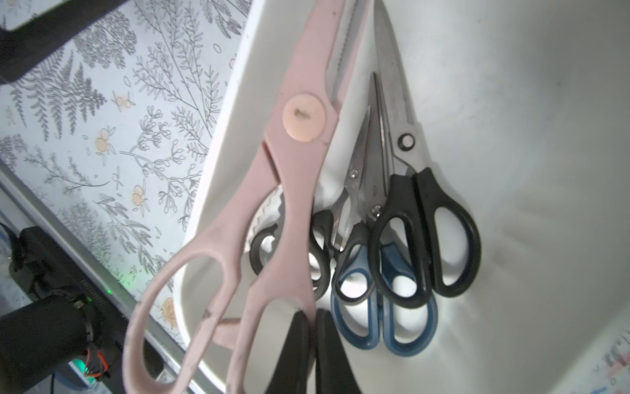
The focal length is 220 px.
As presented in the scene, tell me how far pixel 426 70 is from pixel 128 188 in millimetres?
255

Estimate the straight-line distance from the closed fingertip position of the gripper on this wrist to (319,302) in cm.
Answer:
7.9

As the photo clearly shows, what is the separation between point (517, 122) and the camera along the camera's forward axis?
12.5 centimetres

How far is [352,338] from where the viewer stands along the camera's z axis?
0.508 ft

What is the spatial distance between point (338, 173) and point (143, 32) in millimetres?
189

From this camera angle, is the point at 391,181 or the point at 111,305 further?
the point at 111,305

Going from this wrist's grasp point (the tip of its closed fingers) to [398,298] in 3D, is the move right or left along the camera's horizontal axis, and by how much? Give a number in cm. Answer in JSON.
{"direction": "right", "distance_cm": 5.0}

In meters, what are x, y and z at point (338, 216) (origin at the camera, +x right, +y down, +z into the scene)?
(0.018, 0.013, 0.153)

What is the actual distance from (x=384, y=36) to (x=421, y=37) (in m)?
0.02

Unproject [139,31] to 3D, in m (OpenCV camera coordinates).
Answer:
(-0.138, -0.124, 0.177)

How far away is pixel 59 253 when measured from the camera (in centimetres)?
22.9

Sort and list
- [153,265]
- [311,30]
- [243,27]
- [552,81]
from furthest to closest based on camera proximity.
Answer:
[153,265] > [243,27] > [552,81] > [311,30]

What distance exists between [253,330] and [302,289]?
2.4 centimetres

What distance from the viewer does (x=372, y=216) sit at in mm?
133

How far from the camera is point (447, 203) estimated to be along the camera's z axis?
0.12m

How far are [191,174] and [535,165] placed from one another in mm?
235

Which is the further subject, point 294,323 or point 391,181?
point 391,181

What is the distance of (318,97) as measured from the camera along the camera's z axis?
8.2 cm

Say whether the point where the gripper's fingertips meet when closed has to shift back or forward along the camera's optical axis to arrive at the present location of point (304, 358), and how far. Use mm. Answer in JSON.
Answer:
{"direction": "back", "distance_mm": 27}

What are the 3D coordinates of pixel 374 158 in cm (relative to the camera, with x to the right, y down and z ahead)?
(3.7, -2.1, 13.1)

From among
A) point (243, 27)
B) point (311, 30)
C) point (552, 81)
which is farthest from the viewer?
point (243, 27)

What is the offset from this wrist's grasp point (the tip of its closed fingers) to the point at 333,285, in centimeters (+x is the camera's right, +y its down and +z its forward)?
(1.4, 0.6, 5.6)

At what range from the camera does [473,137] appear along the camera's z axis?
0.13 m

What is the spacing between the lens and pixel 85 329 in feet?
0.69

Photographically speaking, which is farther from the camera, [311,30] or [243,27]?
[243,27]

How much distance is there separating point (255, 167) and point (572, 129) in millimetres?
169

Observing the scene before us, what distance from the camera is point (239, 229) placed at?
0.09 metres
